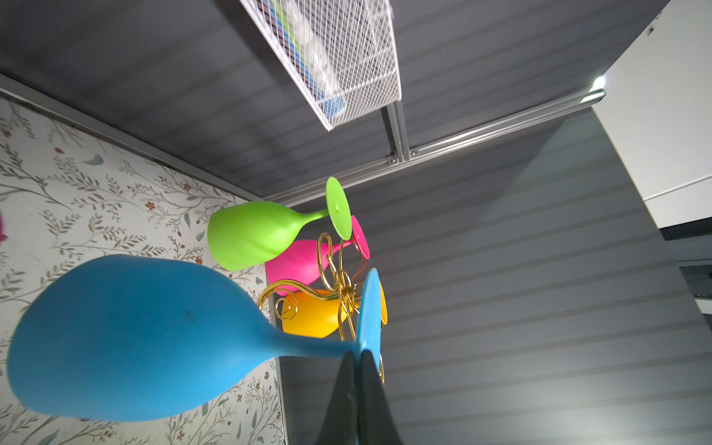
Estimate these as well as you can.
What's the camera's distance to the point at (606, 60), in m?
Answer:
~0.53 m
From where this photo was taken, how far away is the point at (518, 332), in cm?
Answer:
~58 cm
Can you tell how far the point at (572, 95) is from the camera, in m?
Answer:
~0.62 m
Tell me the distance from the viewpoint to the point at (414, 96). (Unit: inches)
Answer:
~20 in
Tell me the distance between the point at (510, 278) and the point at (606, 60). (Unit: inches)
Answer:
~19 in
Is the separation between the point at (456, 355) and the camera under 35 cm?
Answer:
no
